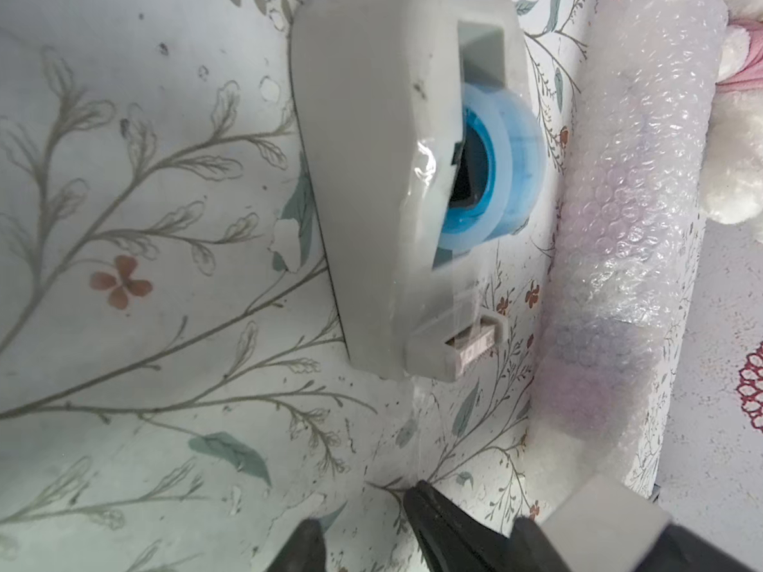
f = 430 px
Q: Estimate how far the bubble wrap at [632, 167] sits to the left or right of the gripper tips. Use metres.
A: Right by 0.116 m
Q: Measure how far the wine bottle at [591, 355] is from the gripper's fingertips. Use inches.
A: 7.3 in
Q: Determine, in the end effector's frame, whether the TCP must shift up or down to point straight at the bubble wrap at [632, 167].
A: Up
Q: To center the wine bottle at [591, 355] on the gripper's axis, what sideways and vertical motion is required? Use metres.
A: Right by 0.098 m, then down by 0.055 m
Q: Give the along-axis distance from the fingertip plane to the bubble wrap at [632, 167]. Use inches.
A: 7.1 in
